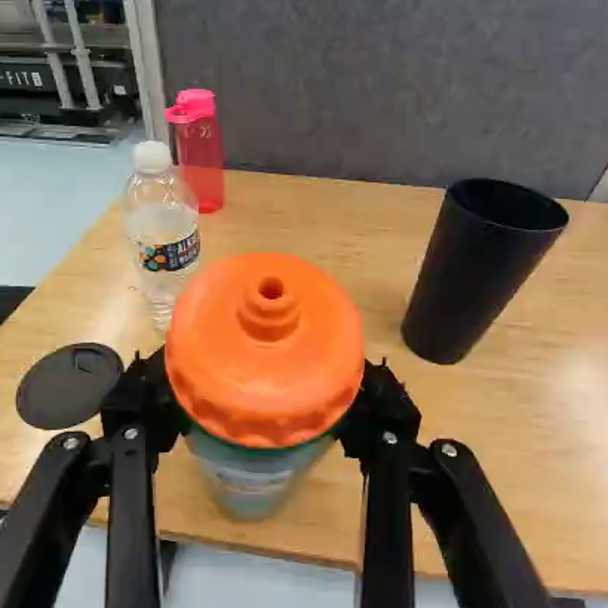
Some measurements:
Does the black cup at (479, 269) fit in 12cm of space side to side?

yep

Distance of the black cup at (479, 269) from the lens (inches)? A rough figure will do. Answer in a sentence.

The camera sees the black cup at (479, 269) at a depth of 11in.

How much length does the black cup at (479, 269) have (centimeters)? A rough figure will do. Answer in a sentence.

The longest side of the black cup at (479, 269) is approximately 18cm.

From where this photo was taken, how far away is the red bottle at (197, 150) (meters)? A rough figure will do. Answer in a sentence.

The red bottle at (197, 150) has a depth from the camera of 0.50m.

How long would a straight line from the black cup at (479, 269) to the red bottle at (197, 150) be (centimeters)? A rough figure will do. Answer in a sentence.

The red bottle at (197, 150) lies at a distance from the black cup at (479, 269) of about 39cm.

